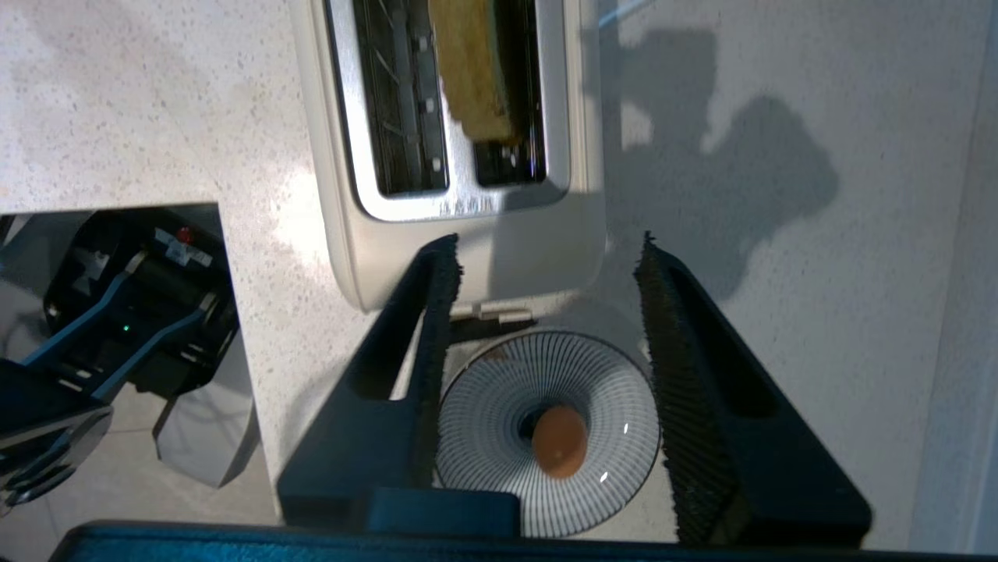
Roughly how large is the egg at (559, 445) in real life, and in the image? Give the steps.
True size ≈ 5.4 cm
Edge pixels: (559, 404), (559, 478)
Apparent size = 478 - 404 = 74 px
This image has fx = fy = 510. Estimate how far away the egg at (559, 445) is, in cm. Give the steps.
Distance = focal length · true size / apparent size = 510 · 5.4 / 74 = 37.2 cm
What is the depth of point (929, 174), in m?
0.411
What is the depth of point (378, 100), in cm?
19.9
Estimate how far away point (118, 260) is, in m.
0.965
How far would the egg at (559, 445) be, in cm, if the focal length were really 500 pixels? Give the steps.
Distance = focal length · true size / apparent size = 500 · 5.4 / 74 = 36.5 cm
